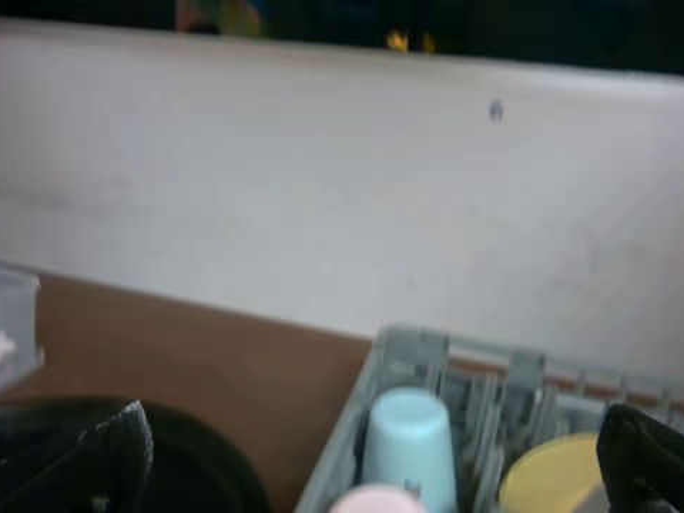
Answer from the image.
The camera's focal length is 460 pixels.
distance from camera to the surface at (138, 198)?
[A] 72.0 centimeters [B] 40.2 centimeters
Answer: A
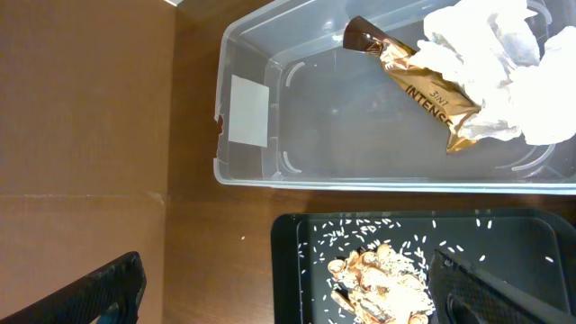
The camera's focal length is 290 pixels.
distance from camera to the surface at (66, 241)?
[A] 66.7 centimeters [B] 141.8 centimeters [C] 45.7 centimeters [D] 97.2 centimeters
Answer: C
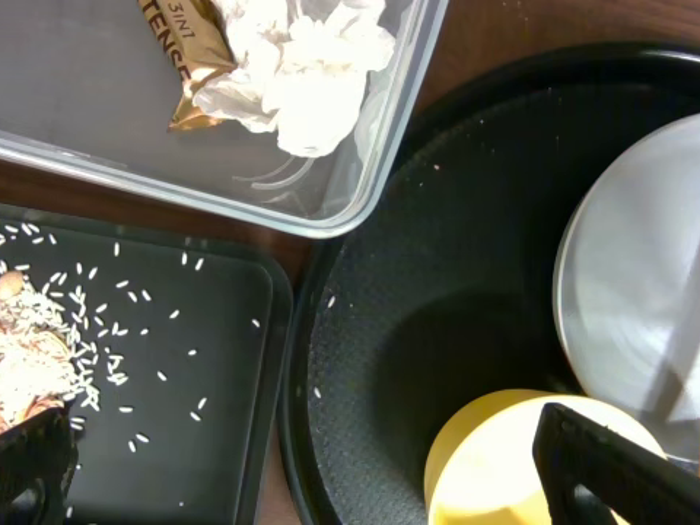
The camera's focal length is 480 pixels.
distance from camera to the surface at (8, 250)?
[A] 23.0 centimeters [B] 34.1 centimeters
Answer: A
